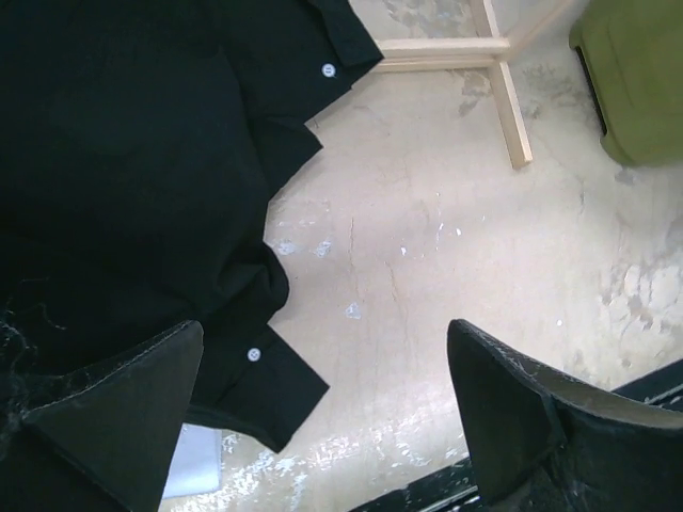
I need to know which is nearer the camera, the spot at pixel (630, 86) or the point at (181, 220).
point at (181, 220)
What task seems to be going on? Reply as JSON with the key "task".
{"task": "handling a garment, perhaps to fold it or pick it up"}
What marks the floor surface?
Cracks, scuffs and worn patches
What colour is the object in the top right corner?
Olive green
